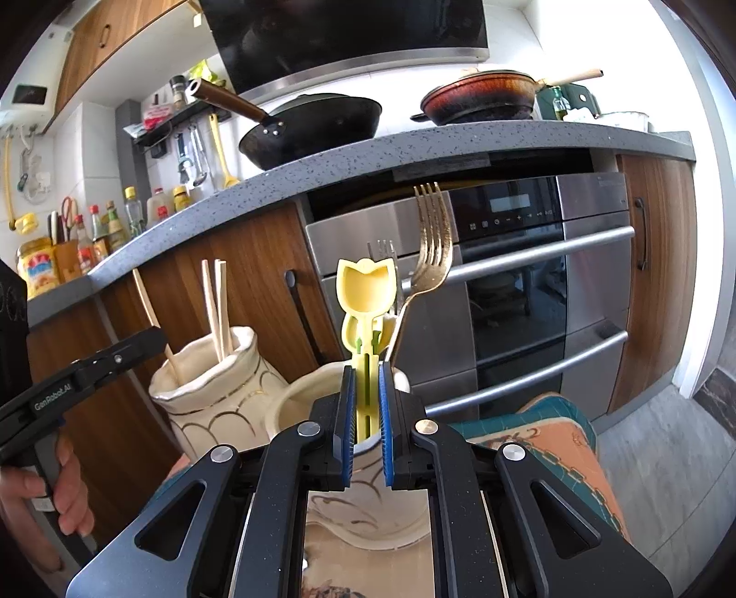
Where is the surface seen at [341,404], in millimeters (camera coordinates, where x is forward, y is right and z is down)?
(92, -9, 34)

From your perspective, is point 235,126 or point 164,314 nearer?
point 164,314

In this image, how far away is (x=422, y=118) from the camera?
26.42 inches

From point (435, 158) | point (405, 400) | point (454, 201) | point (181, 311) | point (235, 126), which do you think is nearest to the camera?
point (405, 400)

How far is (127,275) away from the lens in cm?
37.0

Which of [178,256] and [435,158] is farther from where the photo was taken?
[178,256]

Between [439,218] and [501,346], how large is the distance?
1.186 feet

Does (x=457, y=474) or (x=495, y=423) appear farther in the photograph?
(x=495, y=423)

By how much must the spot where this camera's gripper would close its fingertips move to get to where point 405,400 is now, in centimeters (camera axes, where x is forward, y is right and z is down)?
(-3.4, 1.2, -0.2)

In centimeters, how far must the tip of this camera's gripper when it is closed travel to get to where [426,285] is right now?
5.8

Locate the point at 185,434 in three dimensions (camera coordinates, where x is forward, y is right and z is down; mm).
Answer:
(126, -106, 75)

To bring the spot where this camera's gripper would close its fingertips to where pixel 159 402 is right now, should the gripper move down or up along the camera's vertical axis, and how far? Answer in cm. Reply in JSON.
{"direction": "down", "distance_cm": 1.9}

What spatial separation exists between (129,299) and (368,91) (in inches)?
35.74

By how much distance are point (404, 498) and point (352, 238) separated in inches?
12.37

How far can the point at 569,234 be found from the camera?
36.8cm

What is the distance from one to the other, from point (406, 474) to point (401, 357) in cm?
36.7

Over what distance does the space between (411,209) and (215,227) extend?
10.83 inches

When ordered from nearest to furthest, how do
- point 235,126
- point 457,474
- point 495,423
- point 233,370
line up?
point 457,474 < point 233,370 < point 495,423 < point 235,126

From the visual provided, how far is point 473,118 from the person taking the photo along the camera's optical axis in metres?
0.517

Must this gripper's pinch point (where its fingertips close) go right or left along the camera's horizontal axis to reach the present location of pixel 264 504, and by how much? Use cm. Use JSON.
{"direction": "left", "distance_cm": 2.4}

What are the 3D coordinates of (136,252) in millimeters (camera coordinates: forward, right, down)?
(333, -368, -82)

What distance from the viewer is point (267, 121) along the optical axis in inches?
17.15

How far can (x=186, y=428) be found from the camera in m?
0.125

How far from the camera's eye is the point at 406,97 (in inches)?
30.01

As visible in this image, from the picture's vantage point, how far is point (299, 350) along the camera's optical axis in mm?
420

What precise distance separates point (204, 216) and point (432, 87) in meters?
0.874

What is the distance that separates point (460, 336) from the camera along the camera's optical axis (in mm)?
422
